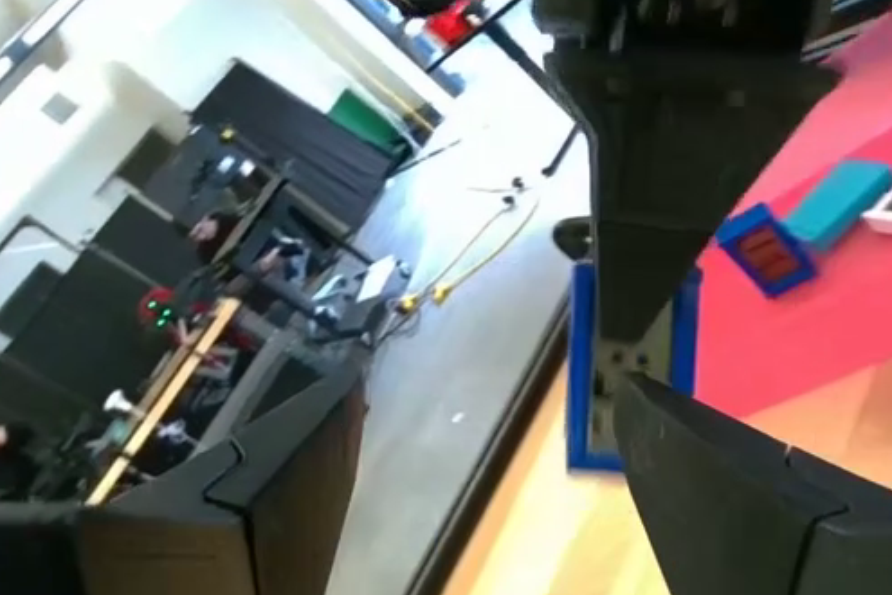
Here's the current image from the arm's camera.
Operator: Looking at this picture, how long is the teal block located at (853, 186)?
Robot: I make the teal block located at (853, 186) about 6.4 cm.
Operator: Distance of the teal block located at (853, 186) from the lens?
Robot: About 35.9 cm from the camera.
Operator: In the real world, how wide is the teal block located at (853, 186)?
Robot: 3.3 cm wide.
